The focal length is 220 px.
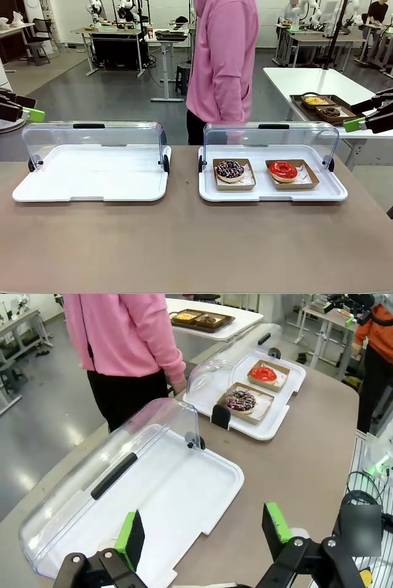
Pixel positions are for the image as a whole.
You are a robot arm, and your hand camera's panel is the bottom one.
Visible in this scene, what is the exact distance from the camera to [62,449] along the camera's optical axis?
1771 millimetres

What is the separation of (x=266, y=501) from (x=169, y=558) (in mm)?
253

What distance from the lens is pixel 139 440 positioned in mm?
369

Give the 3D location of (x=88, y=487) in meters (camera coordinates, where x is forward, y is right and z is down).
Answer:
(0.304, -0.162, 0.066)

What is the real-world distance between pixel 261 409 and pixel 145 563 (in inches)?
21.09

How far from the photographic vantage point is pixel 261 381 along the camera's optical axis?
2.367 feet

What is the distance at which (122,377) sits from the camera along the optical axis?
692mm

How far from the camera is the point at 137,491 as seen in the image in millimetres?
510

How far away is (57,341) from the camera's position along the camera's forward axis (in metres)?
3.392

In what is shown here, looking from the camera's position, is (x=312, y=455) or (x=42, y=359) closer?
(x=312, y=455)

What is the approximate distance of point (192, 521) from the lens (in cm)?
46.2

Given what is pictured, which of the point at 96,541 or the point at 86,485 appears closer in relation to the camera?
the point at 86,485

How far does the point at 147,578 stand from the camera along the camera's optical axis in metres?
0.382

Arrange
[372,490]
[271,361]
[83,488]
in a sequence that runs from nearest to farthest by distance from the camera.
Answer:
[83,488] → [372,490] → [271,361]

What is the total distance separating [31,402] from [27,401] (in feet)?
0.384

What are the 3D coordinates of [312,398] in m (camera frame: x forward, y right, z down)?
(0.718, 0.420, -0.165)

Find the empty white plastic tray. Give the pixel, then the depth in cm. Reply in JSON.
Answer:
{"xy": [179, 490], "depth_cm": 51.0}

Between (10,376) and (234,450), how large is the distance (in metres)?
3.460
